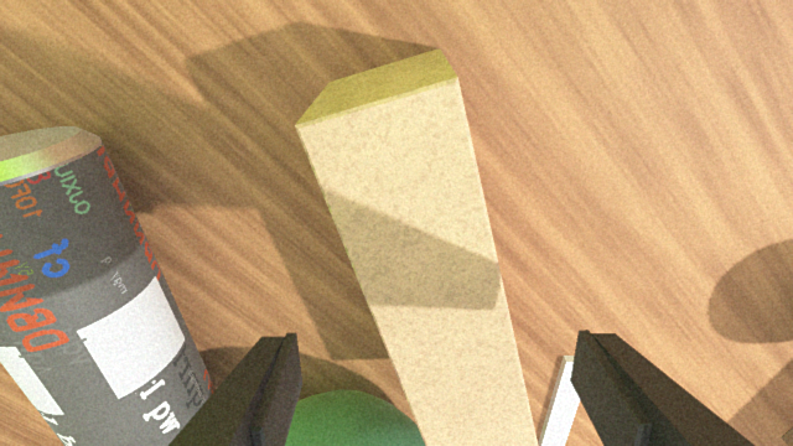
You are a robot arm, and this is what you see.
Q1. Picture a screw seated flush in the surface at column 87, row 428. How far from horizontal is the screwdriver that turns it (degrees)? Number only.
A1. 83

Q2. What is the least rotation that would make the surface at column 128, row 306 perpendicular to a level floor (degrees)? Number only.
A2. 23

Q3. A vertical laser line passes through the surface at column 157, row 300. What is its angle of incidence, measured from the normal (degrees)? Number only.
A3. 87

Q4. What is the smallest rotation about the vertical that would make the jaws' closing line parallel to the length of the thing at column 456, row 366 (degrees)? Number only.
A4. 74

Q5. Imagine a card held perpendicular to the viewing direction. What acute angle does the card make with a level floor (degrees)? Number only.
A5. 28

